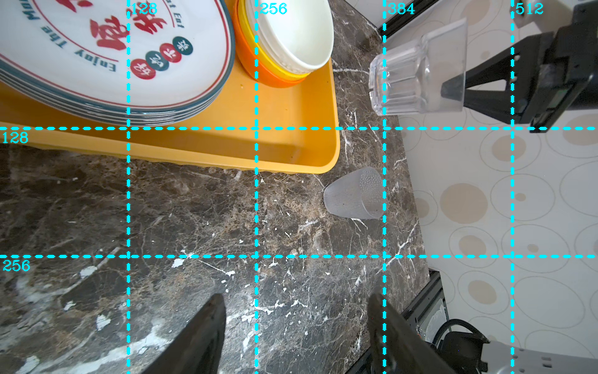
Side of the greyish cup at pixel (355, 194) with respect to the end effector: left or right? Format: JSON {"result": "right"}
